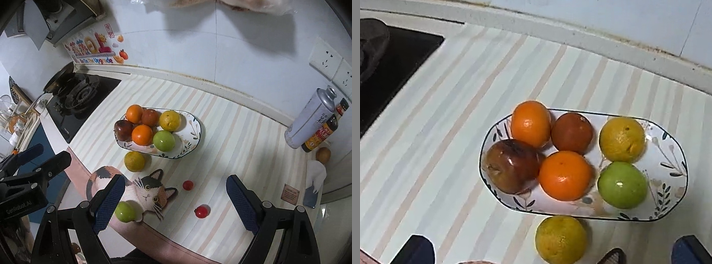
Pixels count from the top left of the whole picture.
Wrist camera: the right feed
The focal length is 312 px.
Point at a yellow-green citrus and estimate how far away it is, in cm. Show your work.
Location: (561, 241)
Edge pixels: (534, 241), (588, 241)
Size in pixels = 588 - 534 = 54 px
Actual size: about 6.0 cm
Distance = focal length * actual size / size in pixels = 312 * 6.0 / 54 = 34.7 cm
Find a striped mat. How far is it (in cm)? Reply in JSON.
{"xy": [458, 109], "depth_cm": 48.0}
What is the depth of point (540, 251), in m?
0.33
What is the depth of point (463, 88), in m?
0.50
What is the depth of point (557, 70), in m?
0.53
